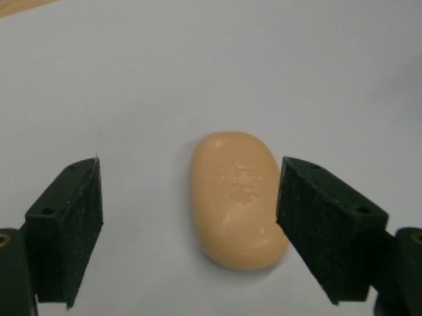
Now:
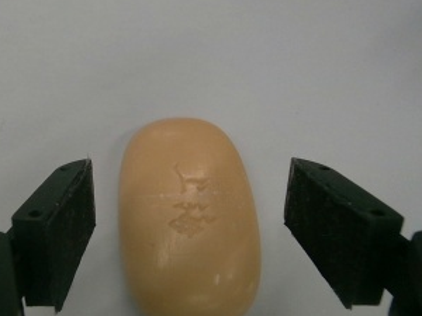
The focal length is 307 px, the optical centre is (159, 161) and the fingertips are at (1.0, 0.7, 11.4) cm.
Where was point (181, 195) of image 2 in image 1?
[236, 178]
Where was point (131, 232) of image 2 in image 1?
[202, 199]
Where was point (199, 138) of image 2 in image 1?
[246, 143]
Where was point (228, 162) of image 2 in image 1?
[266, 160]
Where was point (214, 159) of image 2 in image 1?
[257, 157]
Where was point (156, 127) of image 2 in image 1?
[216, 136]
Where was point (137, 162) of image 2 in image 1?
[204, 156]
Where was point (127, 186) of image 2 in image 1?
[197, 171]
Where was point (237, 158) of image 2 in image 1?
[272, 158]
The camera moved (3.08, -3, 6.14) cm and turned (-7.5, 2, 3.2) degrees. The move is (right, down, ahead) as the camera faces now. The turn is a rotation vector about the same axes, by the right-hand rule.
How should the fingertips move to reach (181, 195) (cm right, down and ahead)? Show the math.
Match in image 1: (236, 178)
Lens distortion: small
Corrected for the turn = (236, 178) rotated by (7.5, -2, -3.2) degrees = (225, 134)
Disparity in y = 134 - 195 = -61 px
Pixels from centre = 134 - 161 = -27 px
Depth = (focal length * move down - pixels from centre * move ahead) / disparity = (307 * (-3) - (-27) * 6.14) / (-61) = (-921 - (-165.78)) / (-61) = -755.22 / (-61) = 12.4 cm
Right of the camera = (x - centre x) * depth / focal length = (181 - 159) * 12.4 / 307 = 0.9 cm
Down from the camera = (y - centre y) * depth / focal length = (195 - 161) * 12.4 / 307 = 1.4 cm
Offset = (right, down, depth) - fingertips = (0.9, 1.4, 12.4) - (1.0, 0.7, 11.4) = (-0.1, 0.7, 1.0) cm
Would the fingertips close on that exact spot? maybe
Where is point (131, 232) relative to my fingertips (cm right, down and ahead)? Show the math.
Match in image 1: (202, 199)
Lens distortion: small
Corrected for the turn = (202, 199) rotated by (7.5, -2, -3.2) degrees = (192, 156)
Disparity in y = 156 - 232 = -76 px
Pixels from centre = 156 - 161 = -5 px
Depth = (focal length * move down - pixels from centre * move ahead) / disparity = (307 * (-3) - (-5) * 6.14) / (-76) = (-921 - (-30.7)) / (-76) = -890.3 / (-76) = 11.7 cm
Right of the camera = (x - centre x) * depth / focal length = (131 - 159) * 11.7 / 307 = -1.1 cm
Down from the camera = (y - centre y) * depth / focal length = (232 - 161) * 11.7 / 307 = 2.7 cm
Offset = (right, down, depth) - fingertips = (-1.1, 2.7, 11.7) - (1.0, 0.7, 11.4) = (-2.1, 2.0, 0.3) cm
Would the fingertips close on that exact spot? no
